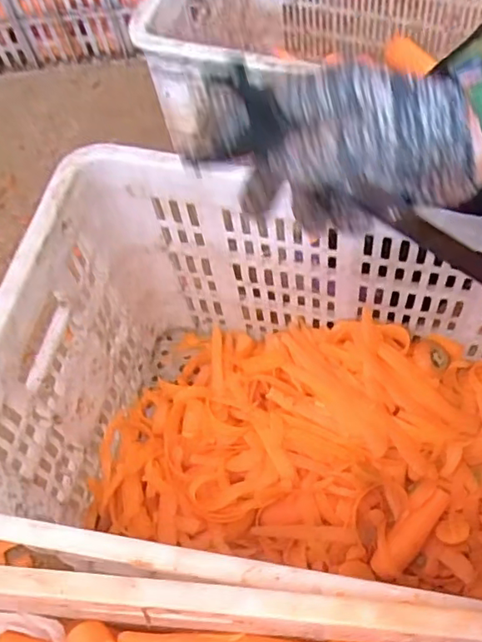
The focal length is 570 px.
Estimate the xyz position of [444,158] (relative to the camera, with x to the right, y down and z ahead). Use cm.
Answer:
(10.4, -7.9, 29.5)

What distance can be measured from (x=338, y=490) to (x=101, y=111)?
0.737 m

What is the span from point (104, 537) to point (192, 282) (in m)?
0.374

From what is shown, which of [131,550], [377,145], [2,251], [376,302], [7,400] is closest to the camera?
[377,145]

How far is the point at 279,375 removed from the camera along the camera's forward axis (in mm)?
652

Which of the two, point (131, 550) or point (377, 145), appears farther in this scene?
point (131, 550)

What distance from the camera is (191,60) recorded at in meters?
0.649

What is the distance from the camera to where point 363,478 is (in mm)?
565

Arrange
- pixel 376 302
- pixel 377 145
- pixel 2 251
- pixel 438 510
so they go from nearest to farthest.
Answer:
pixel 377 145 < pixel 438 510 < pixel 376 302 < pixel 2 251

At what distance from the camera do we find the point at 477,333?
622 mm

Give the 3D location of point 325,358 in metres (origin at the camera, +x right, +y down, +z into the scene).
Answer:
(0.101, 0.048, 0.666)

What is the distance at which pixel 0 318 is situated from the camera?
484mm

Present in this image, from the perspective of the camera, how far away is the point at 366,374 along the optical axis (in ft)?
1.998

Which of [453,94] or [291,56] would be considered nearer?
[453,94]

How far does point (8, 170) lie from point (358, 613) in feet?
2.808

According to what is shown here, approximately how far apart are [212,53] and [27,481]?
1.462ft

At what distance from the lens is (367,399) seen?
23.72 inches

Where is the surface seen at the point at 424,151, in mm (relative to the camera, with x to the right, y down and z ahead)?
(93, -81, 293)

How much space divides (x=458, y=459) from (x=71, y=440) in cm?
41.1

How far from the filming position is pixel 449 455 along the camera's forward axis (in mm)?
586

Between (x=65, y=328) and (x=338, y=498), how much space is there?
0.310m

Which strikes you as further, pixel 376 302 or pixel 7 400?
pixel 376 302

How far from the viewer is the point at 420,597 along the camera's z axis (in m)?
0.321
